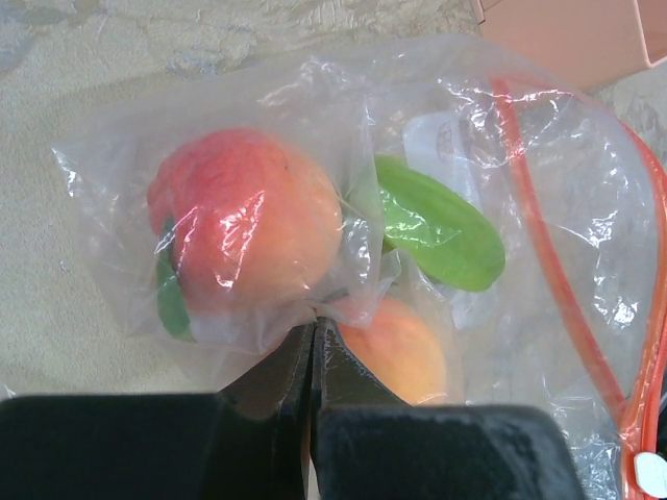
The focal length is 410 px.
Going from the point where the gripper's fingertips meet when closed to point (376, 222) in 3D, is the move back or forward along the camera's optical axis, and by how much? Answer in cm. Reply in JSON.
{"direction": "forward", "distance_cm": 2.7}

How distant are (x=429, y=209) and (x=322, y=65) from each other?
97 millimetres

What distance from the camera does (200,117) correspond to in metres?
0.183

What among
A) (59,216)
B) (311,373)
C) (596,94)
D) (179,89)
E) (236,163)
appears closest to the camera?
(311,373)

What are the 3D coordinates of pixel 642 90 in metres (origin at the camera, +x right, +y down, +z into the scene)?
(0.284, -0.153, 0.375)

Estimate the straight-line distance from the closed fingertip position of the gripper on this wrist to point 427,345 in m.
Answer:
0.047

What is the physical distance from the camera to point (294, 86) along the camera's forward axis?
206 millimetres

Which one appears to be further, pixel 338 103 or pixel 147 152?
pixel 338 103

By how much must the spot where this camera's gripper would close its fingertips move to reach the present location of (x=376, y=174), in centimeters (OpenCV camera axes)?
(2.6, -6.2, 4.3)

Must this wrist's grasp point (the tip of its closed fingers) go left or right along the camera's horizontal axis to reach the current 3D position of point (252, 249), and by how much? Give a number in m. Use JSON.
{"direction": "left", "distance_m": 0.020}

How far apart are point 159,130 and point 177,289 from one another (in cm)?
8.0

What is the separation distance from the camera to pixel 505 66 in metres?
0.263

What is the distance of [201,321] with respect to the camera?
0.138 meters

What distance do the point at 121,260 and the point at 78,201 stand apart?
0.029 m

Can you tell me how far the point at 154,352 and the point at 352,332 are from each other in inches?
3.59

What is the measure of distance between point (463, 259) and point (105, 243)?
0.161 m

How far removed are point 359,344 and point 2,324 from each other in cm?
13.4

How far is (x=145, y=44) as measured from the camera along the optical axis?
17.4 centimetres

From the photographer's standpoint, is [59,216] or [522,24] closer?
[59,216]

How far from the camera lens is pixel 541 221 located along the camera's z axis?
286 millimetres

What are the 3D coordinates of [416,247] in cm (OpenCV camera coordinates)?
(3.6, -0.3, 18.9)

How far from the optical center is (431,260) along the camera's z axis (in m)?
0.194

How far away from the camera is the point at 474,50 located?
10.08 inches

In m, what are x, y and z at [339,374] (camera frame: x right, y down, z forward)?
(0.000, 0.027, 0.089)

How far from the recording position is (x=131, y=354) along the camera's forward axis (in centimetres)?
17.2

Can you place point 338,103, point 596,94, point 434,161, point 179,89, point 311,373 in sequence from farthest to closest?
1. point 596,94
2. point 434,161
3. point 338,103
4. point 179,89
5. point 311,373

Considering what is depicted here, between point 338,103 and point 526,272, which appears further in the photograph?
point 526,272
